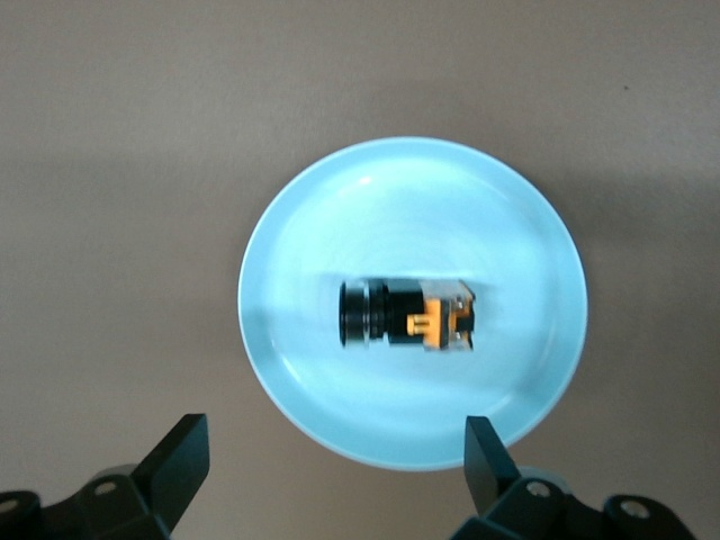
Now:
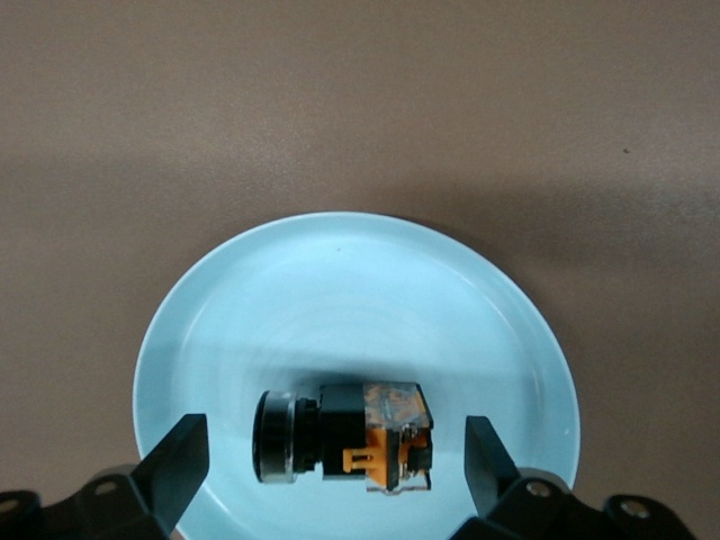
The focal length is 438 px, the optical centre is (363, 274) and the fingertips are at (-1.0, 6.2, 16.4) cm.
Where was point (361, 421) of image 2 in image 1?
[420, 296]
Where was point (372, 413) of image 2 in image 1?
[428, 291]
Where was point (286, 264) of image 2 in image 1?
[352, 187]
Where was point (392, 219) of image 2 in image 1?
[436, 142]
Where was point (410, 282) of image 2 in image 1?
[453, 197]
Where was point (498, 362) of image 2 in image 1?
[525, 262]
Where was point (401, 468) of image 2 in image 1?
[450, 332]
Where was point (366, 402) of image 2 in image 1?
[422, 286]
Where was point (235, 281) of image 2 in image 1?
[309, 208]
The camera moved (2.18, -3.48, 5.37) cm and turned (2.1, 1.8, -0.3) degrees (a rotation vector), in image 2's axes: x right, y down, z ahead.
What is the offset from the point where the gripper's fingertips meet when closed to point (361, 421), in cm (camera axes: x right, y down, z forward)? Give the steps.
Same point in image 1: (420, 296)
Lens distortion: small
Corrected for the turn = (420, 296) rotated by (-2.1, -1.8, 0.3) degrees = (406, 312)
Shift in y = 312 - 421 = -109 px
Pixels from centre = 312 - 274 = 38 px
Depth = (focal length × move down - pixels from centre × move ahead) / shift = (438 × (-3.48) - 38 × 5.37) / (-109) = (-1524.24 - 204.06) / (-109) = -1728.3 / (-109) = 15.9 cm
Right of the camera = (x - centre x) × depth / focal length = (361 - 363) × 15.9 / 438 = -0.1 cm
Down from the camera = (y - centre y) × depth / focal length = (421 - 274) × 15.9 / 438 = 5.3 cm
Offset = (right, down, depth) - fingertips = (-0.1, 5.3, 15.9) - (-1.0, 6.2, 16.4) = (0.9, -0.9, -0.5) cm
Between the fingers? yes
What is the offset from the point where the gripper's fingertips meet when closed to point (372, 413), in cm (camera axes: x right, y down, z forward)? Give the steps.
Same point in image 1: (428, 291)
Lens distortion: small
Corrected for the turn = (428, 291) rotated by (-2.1, -1.8, 0.3) degrees = (414, 307)
Shift in y = 307 - 413 = -106 px
Pixels from centre = 307 - 274 = 33 px
Depth = (focal length × move down - pixels from centre × move ahead) / shift = (438 × (-3.48) - 33 × 5.37) / (-106) = (-1524.24 - 177.21) / (-106) = -1701.45 / (-106) = 16.1 cm
Right of the camera = (x - centre x) × depth / focal length = (372 - 363) × 16.1 / 438 = 0.3 cm
Down from the camera = (y - centre y) × depth / focal length = (413 - 274) × 16.1 / 438 = 5.1 cm
Offset = (right, down, depth) - fingertips = (0.3, 5.1, 16.1) - (-1.0, 6.2, 16.4) = (1.3, -1.1, -0.3) cm
Between the fingers? maybe
